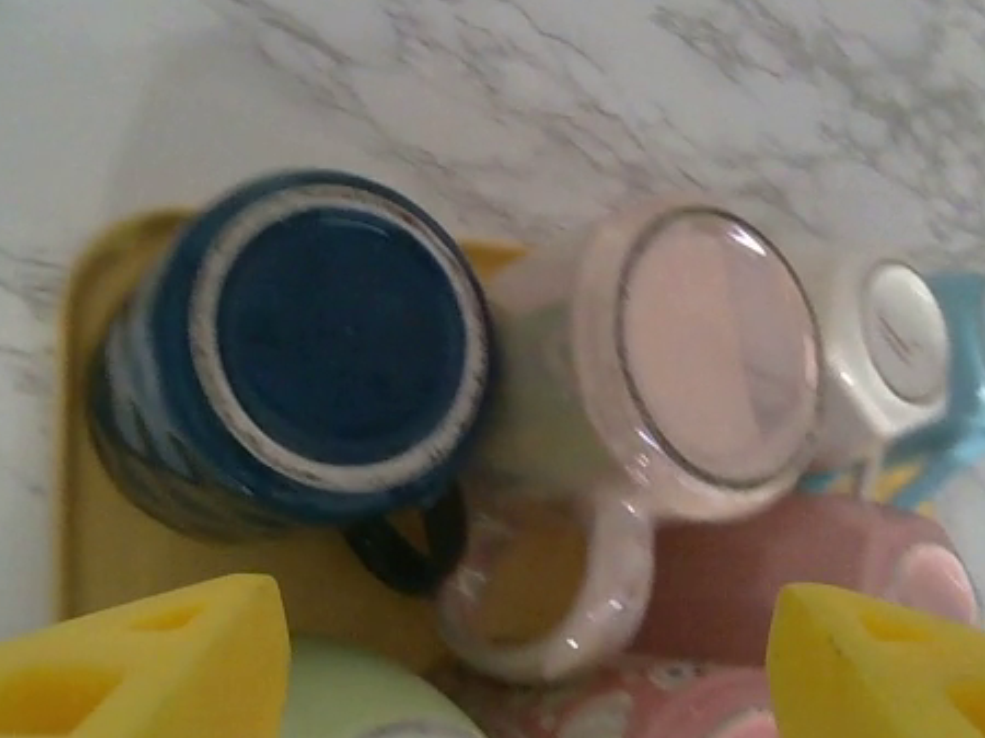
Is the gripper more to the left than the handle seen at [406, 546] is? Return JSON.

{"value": false}

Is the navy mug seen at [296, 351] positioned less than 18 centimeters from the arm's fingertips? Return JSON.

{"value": true}

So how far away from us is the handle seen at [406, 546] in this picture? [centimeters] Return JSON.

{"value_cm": 26.2}

